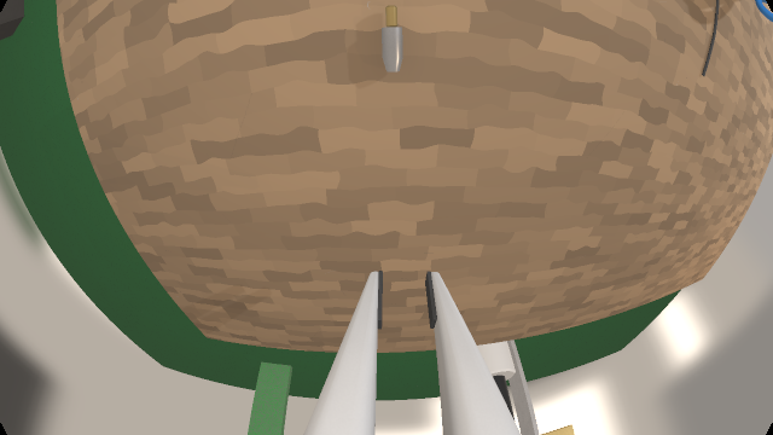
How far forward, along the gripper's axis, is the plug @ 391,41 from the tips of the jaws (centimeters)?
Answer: The plug @ 391,41: 4.5 centimeters.
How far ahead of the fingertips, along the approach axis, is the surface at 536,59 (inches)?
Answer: Approximately 2.2 inches.
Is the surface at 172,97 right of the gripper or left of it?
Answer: Left, as far as I can tell.
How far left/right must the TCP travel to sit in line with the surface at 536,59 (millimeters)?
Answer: Close to 73 millimeters to the right.
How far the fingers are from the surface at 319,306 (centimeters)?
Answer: The surface at 319,306 is 14.4 centimeters away.
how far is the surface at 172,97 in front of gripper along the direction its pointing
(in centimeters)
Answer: Still 5.0 centimeters.
